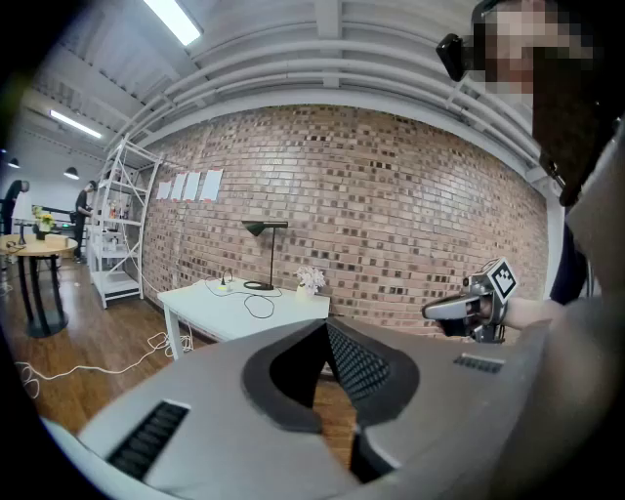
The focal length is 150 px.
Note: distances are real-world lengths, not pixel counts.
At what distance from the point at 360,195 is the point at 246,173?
0.928 m

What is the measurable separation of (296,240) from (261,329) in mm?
636

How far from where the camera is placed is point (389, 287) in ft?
3.133

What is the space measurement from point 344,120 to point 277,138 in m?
0.576

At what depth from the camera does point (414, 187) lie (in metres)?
0.955

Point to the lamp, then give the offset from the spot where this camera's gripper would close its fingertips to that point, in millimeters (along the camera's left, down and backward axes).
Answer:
(254, 227), offset (446, -178, -797)

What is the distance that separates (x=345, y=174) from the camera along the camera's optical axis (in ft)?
3.274

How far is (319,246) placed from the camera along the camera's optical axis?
1.002 m

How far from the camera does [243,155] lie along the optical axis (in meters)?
1.072

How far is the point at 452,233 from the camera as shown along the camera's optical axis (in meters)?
0.920

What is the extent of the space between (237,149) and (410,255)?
1.668 meters

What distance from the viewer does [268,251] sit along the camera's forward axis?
3.384ft

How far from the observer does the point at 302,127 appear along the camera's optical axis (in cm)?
103.4

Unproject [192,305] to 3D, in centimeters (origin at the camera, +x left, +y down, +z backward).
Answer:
(57.2, 26.3, -50.7)

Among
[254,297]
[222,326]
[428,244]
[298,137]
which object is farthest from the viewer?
[298,137]

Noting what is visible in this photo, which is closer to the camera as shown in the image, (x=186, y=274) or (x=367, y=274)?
(x=367, y=274)

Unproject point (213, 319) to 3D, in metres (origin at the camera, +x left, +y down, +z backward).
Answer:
(0.420, 0.287, -0.462)

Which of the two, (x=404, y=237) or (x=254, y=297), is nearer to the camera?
(x=254, y=297)
